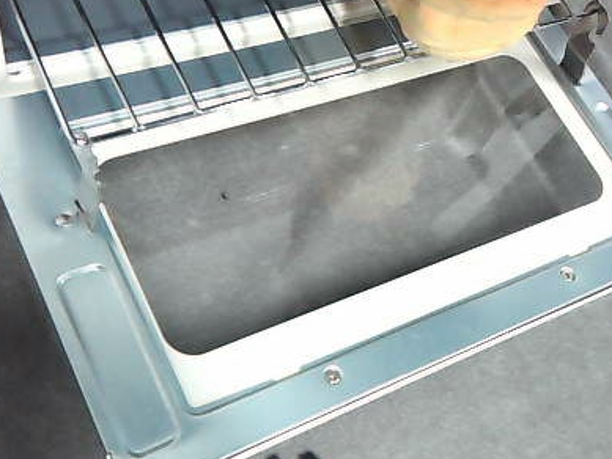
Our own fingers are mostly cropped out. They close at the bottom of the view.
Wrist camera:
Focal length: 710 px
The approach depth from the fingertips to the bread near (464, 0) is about 16.8 cm.
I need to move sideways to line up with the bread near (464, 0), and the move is 6.2 cm right.
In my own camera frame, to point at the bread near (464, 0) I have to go up.
